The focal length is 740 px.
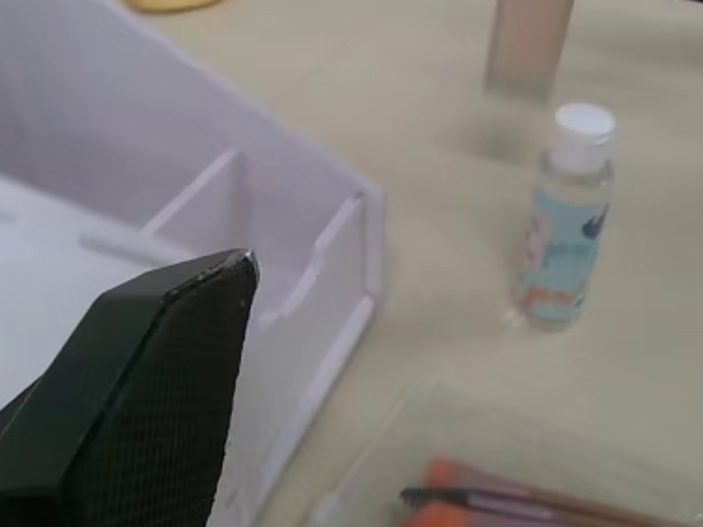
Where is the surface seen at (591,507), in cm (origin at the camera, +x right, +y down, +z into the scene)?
(8.4, 8.6, 25.7)

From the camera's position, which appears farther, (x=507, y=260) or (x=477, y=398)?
(x=507, y=260)

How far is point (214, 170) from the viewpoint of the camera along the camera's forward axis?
0.29 meters

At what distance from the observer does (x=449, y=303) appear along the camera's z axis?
34.8 cm

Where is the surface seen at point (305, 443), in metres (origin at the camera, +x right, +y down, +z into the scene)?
(-0.017, 0.069, 0.293)

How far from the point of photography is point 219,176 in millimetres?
297

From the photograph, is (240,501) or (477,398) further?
(477,398)

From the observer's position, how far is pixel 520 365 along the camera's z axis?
318 mm

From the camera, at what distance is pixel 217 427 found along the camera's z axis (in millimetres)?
89

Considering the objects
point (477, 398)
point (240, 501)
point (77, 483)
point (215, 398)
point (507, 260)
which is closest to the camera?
point (77, 483)

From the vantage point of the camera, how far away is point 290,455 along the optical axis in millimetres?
280

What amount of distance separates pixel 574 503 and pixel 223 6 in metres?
0.51

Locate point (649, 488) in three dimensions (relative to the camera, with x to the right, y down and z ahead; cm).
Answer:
(11.0, 8.3, 26.7)

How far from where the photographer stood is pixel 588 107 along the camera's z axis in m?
0.28

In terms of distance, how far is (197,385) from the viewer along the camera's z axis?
8.3 cm

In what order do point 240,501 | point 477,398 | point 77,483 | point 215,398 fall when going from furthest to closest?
1. point 477,398
2. point 240,501
3. point 215,398
4. point 77,483

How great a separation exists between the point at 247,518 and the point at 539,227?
0.519 feet

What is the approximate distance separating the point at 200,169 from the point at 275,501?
0.14 m

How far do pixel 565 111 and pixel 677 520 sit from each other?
0.515 ft

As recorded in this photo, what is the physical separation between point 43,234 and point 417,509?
15.3 cm

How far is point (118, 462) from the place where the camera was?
0.218 feet

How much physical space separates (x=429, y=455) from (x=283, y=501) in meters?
0.06
